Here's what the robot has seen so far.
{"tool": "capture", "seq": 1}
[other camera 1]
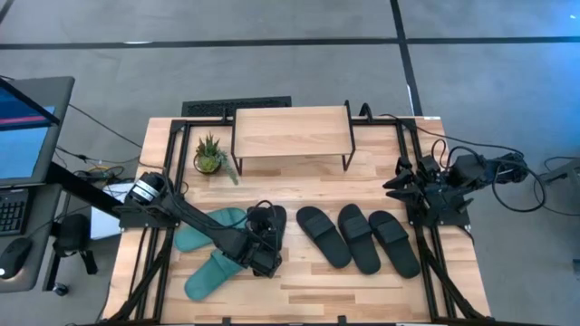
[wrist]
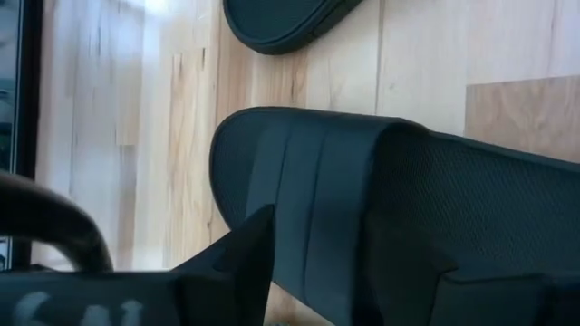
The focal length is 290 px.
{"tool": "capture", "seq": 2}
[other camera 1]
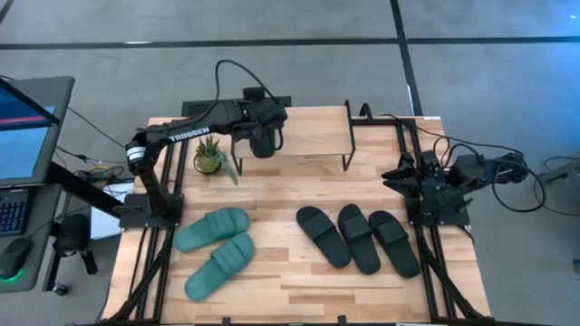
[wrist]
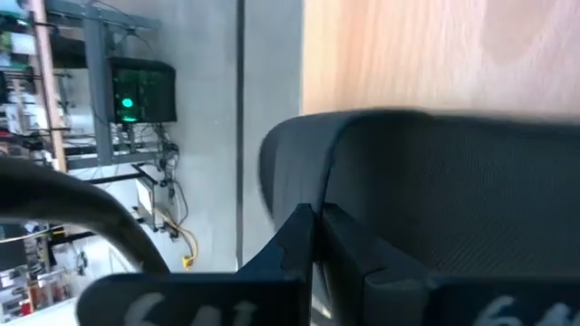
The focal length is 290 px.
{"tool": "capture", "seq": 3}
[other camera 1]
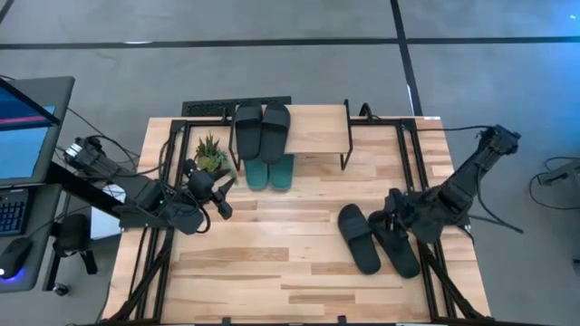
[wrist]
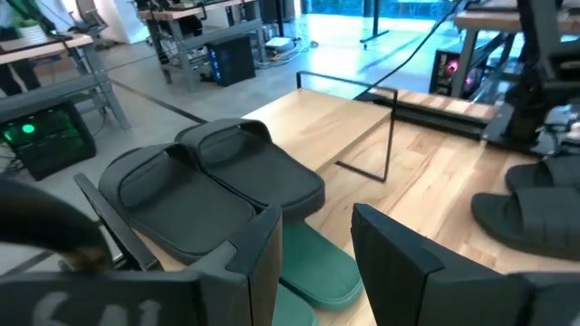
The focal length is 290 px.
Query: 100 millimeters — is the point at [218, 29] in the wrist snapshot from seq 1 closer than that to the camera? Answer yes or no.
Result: No
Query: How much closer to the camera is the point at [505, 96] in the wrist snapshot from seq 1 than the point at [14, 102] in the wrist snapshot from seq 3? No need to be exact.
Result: 1902 millimeters
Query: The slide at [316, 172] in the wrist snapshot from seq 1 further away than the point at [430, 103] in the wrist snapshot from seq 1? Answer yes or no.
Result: No
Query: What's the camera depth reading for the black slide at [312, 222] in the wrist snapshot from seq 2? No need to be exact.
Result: 87 millimeters
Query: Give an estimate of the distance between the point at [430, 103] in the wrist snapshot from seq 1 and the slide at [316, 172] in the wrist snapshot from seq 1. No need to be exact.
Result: 76 millimeters
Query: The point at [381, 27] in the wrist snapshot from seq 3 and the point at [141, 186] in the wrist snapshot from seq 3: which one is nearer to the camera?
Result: The point at [141, 186] in the wrist snapshot from seq 3
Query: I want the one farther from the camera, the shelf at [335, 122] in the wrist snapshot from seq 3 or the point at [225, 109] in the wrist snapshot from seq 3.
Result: The point at [225, 109] in the wrist snapshot from seq 3
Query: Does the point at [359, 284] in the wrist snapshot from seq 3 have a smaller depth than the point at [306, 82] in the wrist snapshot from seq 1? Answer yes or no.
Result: No
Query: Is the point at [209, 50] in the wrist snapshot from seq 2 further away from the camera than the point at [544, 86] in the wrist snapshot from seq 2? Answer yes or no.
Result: Yes
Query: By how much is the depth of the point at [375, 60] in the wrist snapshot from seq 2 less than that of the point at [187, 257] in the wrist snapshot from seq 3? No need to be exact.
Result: 59 millimeters
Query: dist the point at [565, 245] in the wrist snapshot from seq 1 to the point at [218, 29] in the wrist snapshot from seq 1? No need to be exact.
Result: 237 millimeters
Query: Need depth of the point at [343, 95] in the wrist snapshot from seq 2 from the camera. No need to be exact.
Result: 187 millimeters
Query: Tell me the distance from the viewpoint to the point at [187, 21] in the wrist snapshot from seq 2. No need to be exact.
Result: 2186 millimeters
